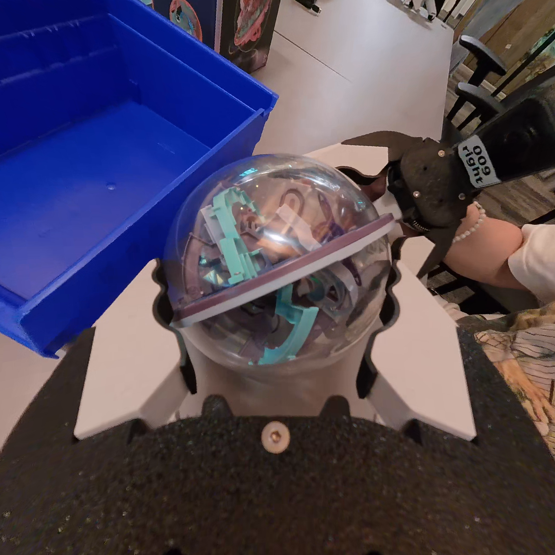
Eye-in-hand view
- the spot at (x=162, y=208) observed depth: 16 centimetres
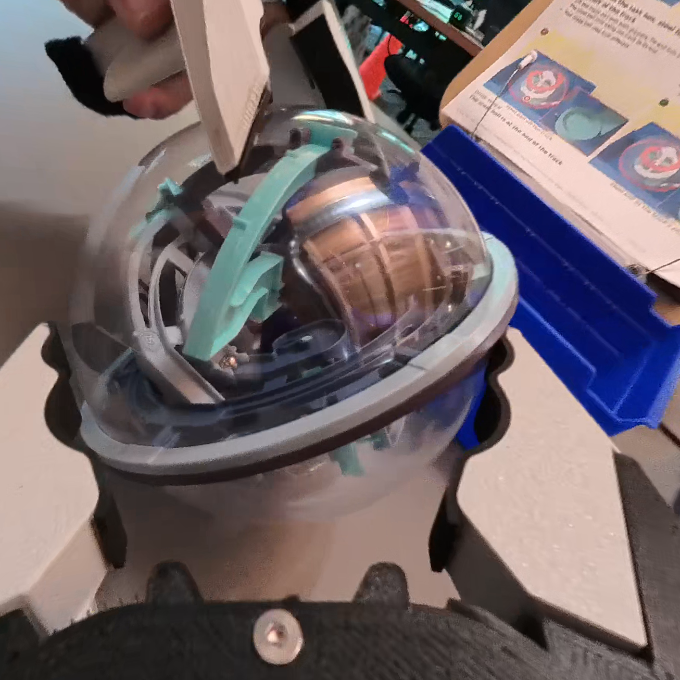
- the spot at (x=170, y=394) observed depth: 11 centimetres
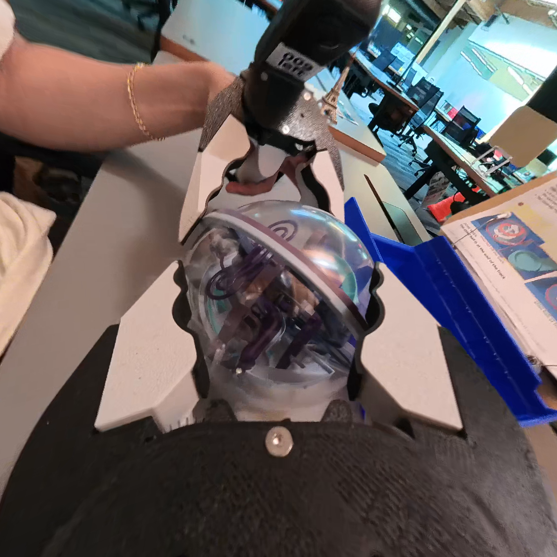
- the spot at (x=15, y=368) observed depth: 16 centimetres
